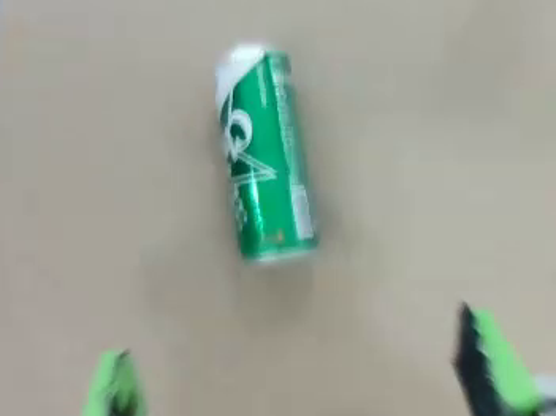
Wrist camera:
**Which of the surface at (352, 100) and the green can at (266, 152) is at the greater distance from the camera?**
surface at (352, 100)

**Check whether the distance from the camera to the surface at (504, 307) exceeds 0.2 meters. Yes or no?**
yes

